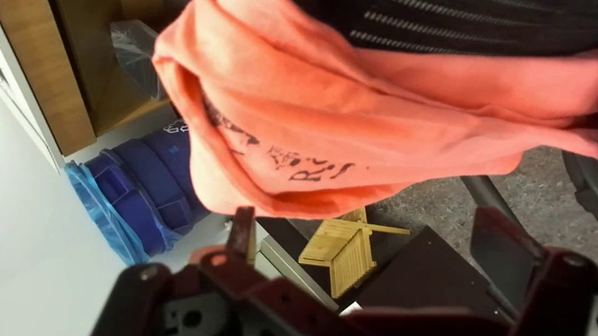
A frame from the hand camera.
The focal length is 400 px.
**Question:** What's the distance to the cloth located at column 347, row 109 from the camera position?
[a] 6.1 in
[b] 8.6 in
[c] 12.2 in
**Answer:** a

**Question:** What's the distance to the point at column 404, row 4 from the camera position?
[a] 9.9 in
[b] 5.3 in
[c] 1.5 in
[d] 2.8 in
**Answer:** b

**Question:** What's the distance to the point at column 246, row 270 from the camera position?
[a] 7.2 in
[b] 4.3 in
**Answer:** b

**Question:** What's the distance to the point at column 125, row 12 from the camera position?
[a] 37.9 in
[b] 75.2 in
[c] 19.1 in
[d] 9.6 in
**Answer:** b

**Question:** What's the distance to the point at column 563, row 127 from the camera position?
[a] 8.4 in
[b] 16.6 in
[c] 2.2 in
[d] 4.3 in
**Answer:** a

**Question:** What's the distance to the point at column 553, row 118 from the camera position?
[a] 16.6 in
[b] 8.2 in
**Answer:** b

